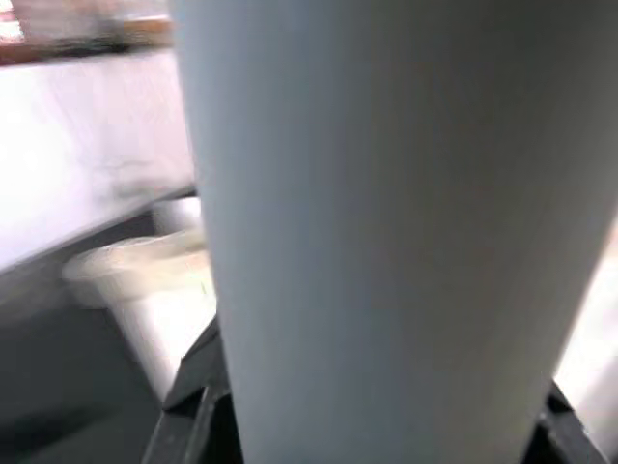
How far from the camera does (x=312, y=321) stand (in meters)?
0.054

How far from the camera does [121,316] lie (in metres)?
0.321

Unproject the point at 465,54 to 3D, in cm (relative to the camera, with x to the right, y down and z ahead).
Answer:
(1.7, -1.9, 4.3)

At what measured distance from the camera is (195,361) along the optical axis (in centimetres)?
7.5

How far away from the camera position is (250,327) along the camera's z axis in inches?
2.37

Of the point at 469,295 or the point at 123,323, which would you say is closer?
the point at 469,295

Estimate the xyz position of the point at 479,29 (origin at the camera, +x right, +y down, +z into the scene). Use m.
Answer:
(0.018, -0.021, 0.041)

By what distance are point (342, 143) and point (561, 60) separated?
0.026 m

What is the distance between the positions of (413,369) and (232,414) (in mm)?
33

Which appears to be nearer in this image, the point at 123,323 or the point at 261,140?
the point at 261,140

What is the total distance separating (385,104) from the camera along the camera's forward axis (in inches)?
1.72

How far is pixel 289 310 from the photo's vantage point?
5.5 cm

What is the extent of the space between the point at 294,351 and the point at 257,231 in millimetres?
19

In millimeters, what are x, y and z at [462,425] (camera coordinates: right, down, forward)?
(23, 30, 59)

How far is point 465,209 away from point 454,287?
10 mm

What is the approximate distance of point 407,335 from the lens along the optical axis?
5.3cm

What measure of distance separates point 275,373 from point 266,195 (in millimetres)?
29

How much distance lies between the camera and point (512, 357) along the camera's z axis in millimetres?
54

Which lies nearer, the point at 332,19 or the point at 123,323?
the point at 332,19

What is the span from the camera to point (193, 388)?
0.069 meters
